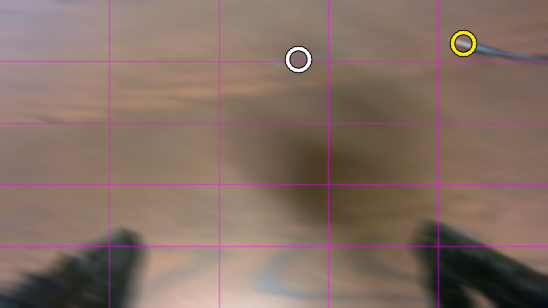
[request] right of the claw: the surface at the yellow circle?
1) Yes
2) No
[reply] 1) Yes
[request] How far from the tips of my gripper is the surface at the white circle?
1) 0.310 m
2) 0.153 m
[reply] 1) 0.310 m
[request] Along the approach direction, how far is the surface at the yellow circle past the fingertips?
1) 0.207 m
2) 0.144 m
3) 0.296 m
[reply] 3) 0.296 m
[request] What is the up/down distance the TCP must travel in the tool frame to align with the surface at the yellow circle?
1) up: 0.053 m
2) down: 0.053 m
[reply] 1) up: 0.053 m
